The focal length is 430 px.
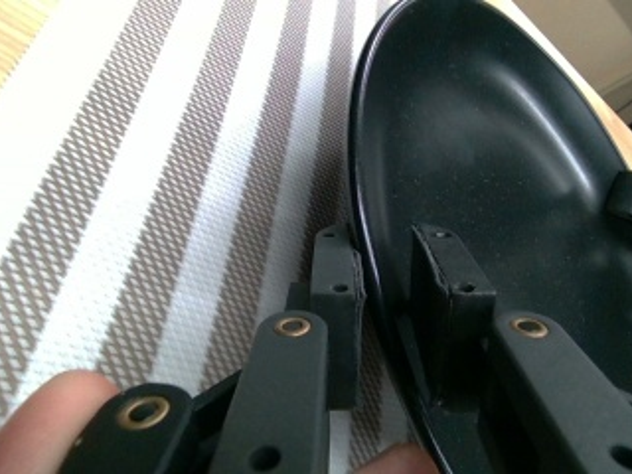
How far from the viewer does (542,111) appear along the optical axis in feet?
0.694

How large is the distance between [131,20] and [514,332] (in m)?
0.130

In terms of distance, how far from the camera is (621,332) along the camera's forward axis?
7.33 inches

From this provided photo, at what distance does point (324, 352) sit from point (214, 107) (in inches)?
3.71

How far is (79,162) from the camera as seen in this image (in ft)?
0.346

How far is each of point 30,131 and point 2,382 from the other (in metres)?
0.055

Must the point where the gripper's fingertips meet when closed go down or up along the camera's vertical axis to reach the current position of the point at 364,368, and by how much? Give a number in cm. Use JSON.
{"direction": "down", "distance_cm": 3.0}

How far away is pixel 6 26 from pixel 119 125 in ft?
0.106

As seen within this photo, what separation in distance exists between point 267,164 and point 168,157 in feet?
0.101

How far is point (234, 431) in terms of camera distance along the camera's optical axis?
0.053 meters

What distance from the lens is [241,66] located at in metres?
0.146

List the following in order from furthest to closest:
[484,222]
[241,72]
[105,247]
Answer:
[484,222] > [241,72] > [105,247]

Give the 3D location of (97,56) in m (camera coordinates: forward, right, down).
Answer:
(0.118, -0.058, -0.048)

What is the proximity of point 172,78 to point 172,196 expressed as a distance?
1.51 inches

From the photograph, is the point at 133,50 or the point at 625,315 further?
the point at 625,315

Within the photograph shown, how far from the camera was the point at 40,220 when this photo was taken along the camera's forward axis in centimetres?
9.7

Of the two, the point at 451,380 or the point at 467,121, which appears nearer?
the point at 451,380

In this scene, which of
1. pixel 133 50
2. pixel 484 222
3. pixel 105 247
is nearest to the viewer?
pixel 105 247

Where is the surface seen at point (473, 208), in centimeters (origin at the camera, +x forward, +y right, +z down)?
(17.6, 6.6, -1.2)

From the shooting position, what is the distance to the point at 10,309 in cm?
8.8

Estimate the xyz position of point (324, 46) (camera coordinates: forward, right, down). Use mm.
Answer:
(175, 4, -78)

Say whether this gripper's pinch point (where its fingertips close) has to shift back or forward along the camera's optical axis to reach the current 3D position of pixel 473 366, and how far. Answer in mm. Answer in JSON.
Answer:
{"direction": "back", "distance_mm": 36}

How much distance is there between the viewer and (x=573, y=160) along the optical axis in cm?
21.5

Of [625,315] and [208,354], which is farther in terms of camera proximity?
[625,315]

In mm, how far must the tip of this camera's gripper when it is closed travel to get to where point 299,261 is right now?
30

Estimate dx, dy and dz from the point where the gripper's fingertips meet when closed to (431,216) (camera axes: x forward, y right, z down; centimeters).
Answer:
(4.6, 2.6, -1.5)

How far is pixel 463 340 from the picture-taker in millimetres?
75
